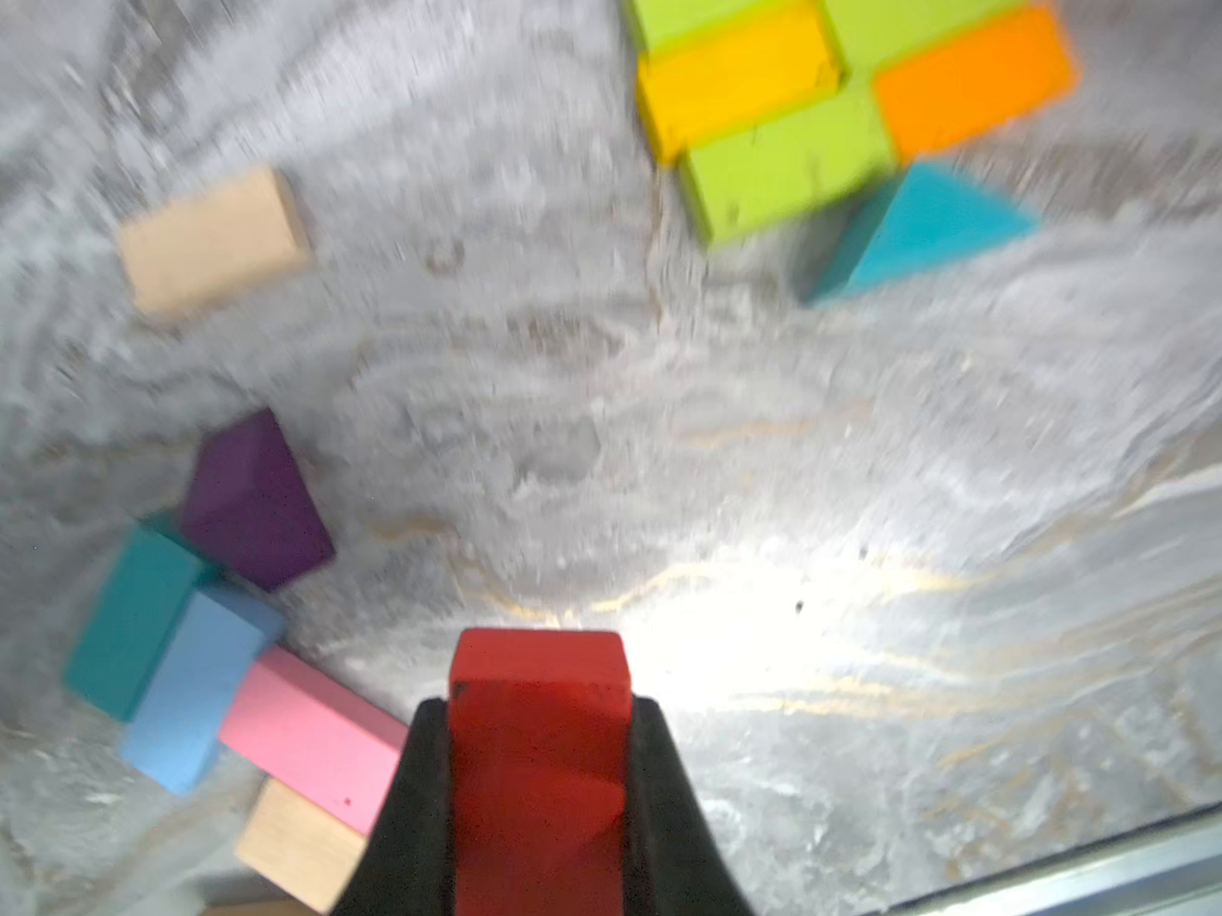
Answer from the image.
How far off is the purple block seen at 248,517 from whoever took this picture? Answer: From the lens, the purple block seen at 248,517 is about 16.8 cm away.
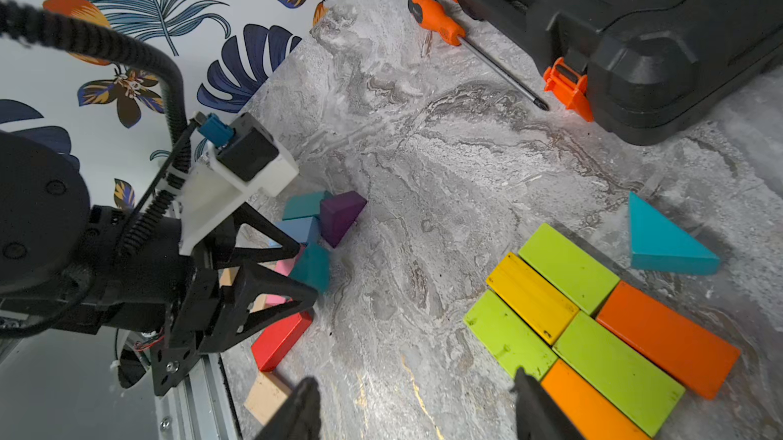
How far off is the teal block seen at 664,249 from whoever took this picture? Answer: From the lens, the teal block seen at 664,249 is about 19.6 cm away.
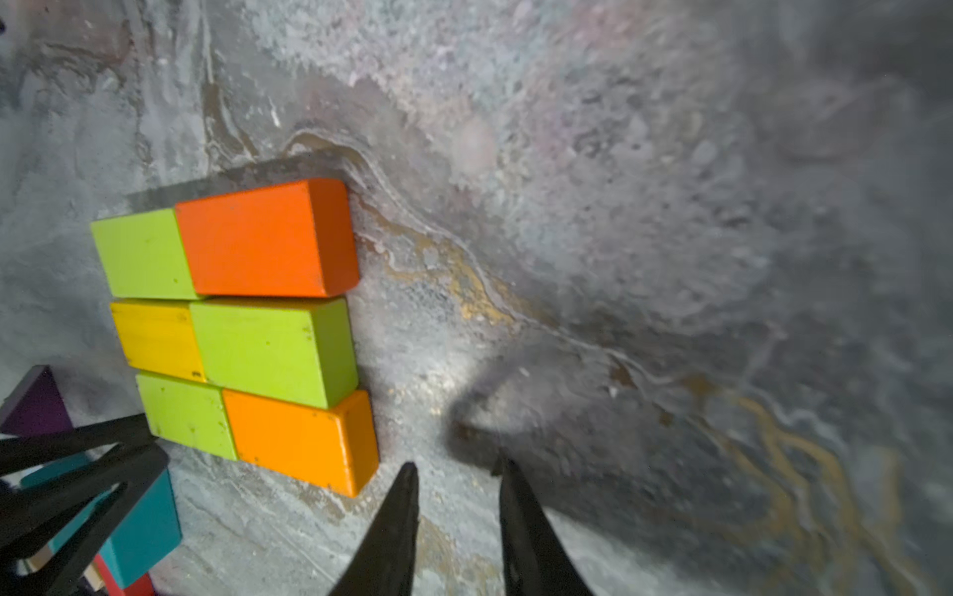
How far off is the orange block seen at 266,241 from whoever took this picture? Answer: From the lens, the orange block seen at 266,241 is about 9.2 cm away.
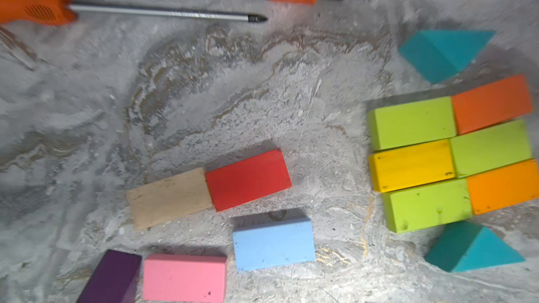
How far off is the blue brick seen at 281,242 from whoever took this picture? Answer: From the lens, the blue brick seen at 281,242 is about 19.1 cm away.
